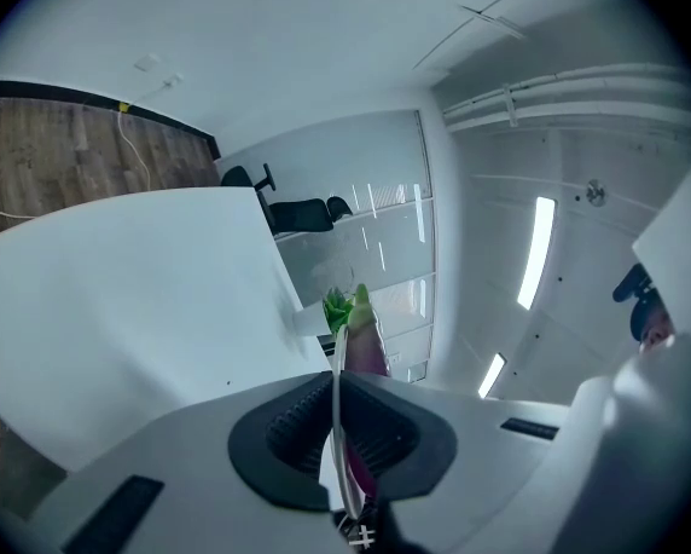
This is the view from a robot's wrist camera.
[request] How far from the camera would you say pixel (466,271) is, in feet?
[reply] 9.0 feet.
[request] How far from the camera would you say pixel (257,348) is, in feet?
[reply] 0.9 feet.
[request] How far from the camera would you say pixel (228,265) is, in feet?
[reply] 0.9 feet.
[request] How far from the camera would you say pixel (243,128) is, in feet?
[reply] 4.9 feet.
[request] How far from the camera would you say pixel (464,293) is, in feet?
[reply] 9.6 feet.
[request] How far from the camera would you say pixel (373,198) is, in feet?
[reply] 6.9 feet.
[request] What's the camera depth reading for pixel (436,301), in feet?
[reply] 9.6 feet.
